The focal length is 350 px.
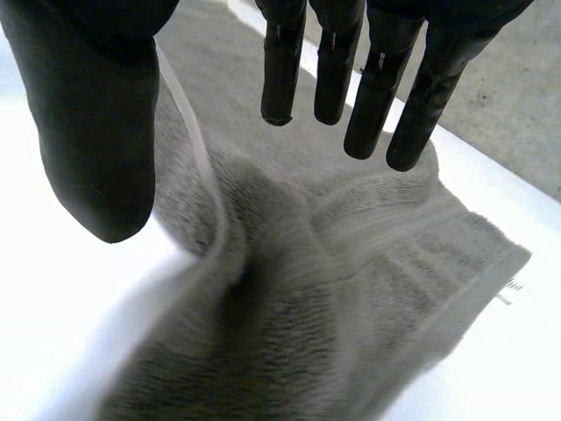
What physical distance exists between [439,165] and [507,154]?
0.662 ft

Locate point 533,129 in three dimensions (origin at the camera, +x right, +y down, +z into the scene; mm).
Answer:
(422, -129, 563)

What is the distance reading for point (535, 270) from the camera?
362mm

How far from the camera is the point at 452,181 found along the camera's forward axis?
1.538ft

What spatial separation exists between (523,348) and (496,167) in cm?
40.4

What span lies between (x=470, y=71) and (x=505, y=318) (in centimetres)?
47.0

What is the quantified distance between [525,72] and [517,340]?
1.544 feet

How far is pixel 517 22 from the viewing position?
1.759 ft

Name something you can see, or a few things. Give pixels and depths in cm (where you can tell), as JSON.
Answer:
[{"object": "towel", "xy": [333, 290]}, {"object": "small white tag", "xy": [513, 290], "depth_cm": 32.0}]

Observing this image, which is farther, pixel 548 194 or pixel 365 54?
pixel 365 54

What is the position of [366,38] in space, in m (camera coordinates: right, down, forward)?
(0.177, -0.336, 0.681)

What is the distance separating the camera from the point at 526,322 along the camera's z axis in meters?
0.293

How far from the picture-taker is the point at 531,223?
1.506ft

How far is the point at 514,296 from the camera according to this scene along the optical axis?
1.032 feet

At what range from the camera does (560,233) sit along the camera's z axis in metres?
0.467

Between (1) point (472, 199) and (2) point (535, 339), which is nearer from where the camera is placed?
(2) point (535, 339)

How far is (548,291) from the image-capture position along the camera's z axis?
0.339 metres
